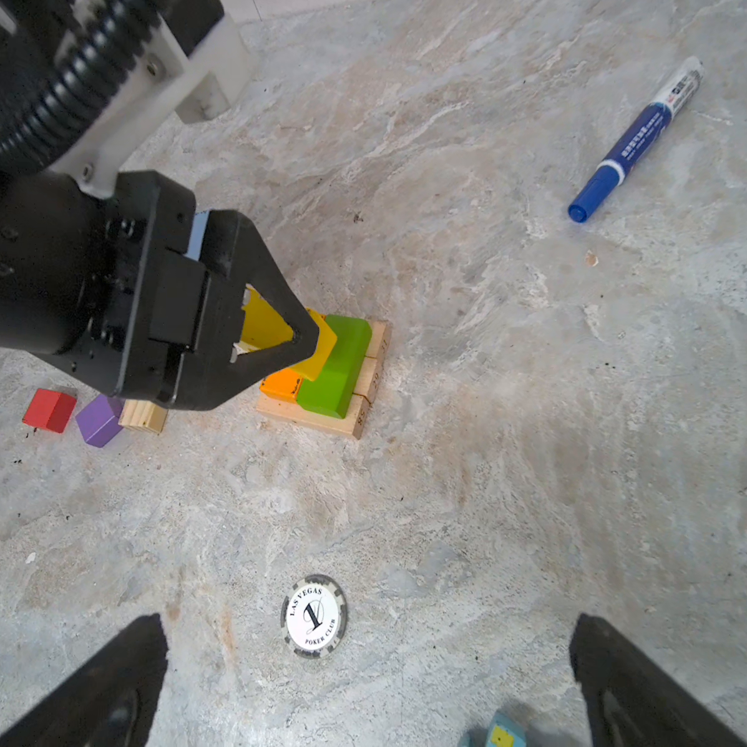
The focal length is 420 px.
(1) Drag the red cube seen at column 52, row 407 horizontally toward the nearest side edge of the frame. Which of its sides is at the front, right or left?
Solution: left
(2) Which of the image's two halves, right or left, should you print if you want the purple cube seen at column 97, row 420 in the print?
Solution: left
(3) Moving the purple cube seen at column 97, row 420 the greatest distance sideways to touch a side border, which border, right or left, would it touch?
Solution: right
